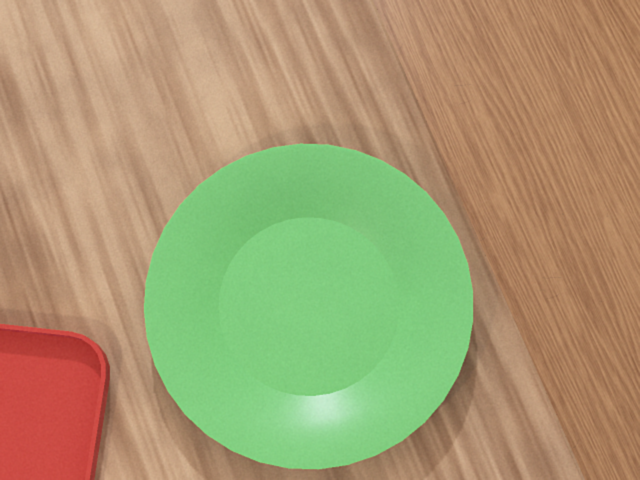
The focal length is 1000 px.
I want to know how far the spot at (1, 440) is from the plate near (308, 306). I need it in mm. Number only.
165

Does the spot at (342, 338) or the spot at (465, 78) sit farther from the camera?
spot at (465, 78)

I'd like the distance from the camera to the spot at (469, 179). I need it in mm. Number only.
1468

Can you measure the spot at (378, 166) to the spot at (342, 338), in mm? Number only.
89

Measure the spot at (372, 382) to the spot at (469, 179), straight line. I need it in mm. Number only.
1002

